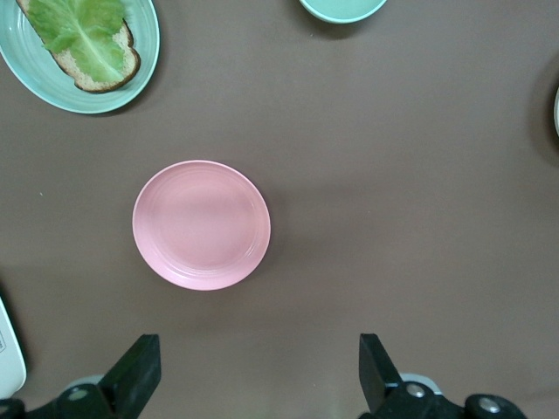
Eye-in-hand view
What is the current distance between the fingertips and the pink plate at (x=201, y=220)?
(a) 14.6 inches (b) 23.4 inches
(a)
